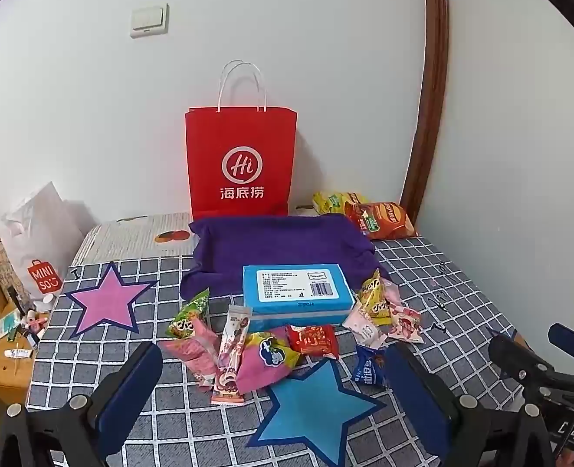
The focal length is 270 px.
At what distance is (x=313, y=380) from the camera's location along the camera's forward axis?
30.3 centimetres

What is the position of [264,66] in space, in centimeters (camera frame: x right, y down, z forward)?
(-4.9, -40.9, 55.5)

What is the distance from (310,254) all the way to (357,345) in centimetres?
23.7

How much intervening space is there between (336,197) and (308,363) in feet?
1.55

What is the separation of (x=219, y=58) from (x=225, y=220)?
39.0cm

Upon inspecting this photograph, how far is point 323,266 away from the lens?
0.42m

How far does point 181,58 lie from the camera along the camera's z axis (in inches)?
19.08

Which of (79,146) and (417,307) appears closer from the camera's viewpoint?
(417,307)

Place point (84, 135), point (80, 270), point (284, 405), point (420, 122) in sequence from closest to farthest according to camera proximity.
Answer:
point (284, 405)
point (80, 270)
point (84, 135)
point (420, 122)

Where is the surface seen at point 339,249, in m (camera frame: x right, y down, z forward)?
(0.114, 0.033, 0.574)

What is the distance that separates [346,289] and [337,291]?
1.6cm

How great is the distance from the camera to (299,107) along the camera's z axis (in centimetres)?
63.6

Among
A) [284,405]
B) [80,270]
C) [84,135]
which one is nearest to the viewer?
[284,405]

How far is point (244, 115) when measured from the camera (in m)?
0.49

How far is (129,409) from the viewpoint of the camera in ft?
0.21

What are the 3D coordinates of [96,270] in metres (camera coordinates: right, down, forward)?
(-0.375, 0.061, 0.426)

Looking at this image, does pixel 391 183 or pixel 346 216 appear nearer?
pixel 346 216

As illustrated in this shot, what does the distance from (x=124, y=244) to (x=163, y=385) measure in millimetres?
370

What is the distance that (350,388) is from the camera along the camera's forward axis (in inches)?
11.61

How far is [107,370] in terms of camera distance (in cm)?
26.4

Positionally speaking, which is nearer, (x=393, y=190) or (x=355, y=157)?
(x=355, y=157)

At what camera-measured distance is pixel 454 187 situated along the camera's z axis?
0.70m

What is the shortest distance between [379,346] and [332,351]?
0.08m
